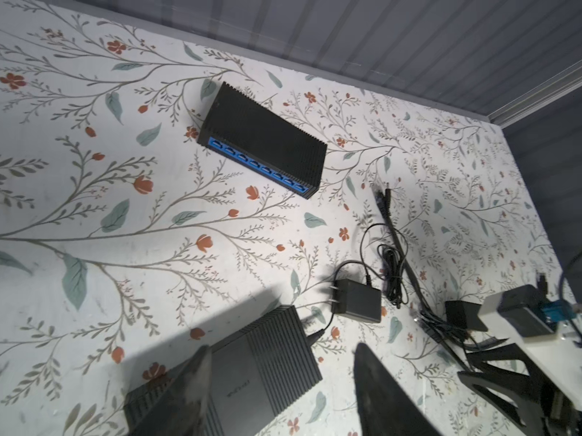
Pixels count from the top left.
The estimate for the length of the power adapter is 0.054 m.
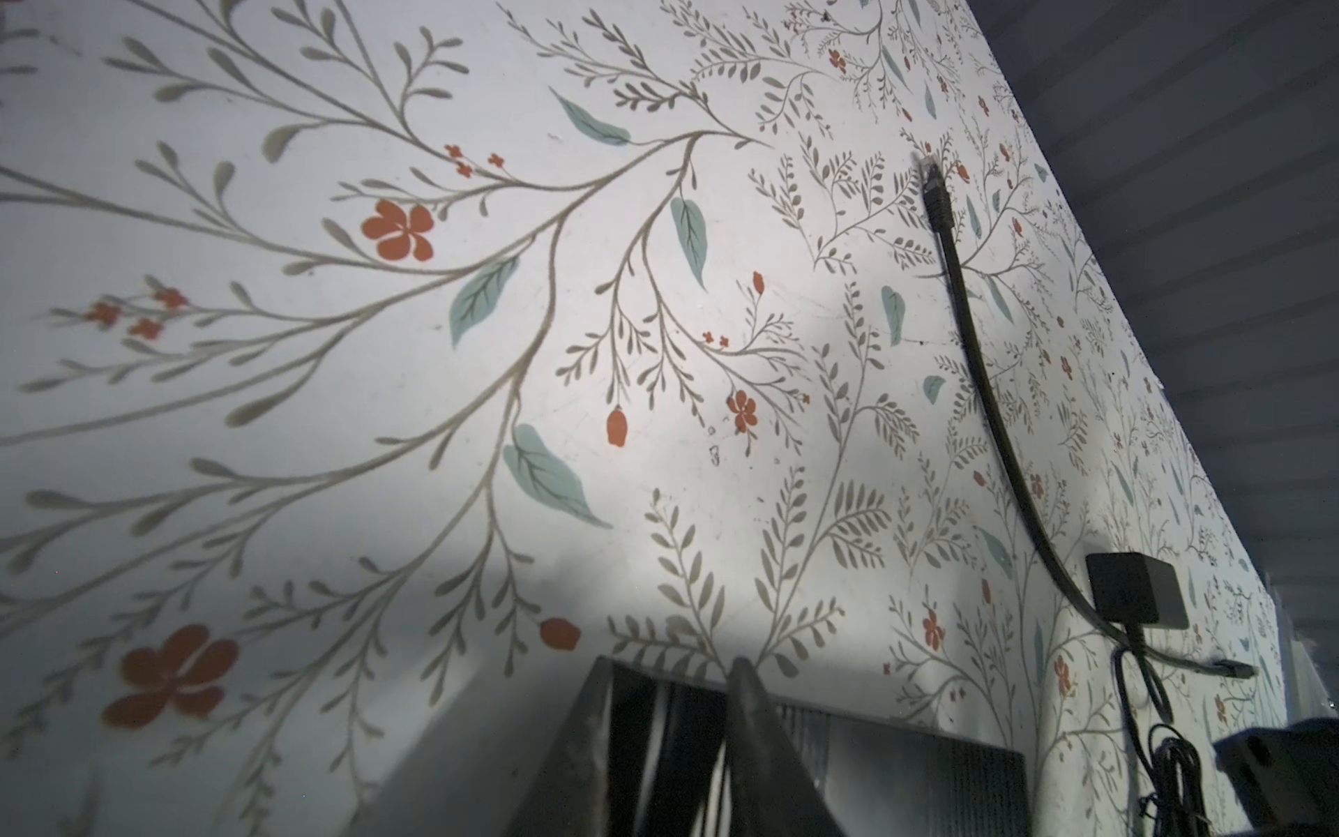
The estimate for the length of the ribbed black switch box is 0.049 m.
